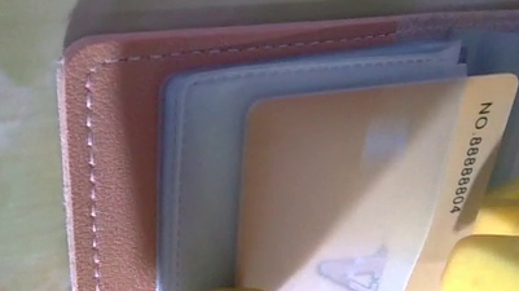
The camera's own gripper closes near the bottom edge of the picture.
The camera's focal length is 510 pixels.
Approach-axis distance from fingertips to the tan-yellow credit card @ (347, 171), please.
Approx. 0.6 cm.
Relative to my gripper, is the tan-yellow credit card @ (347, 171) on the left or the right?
right
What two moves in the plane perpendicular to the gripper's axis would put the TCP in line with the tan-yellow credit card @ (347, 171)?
Right by 2.0 cm and up by 2.1 cm.
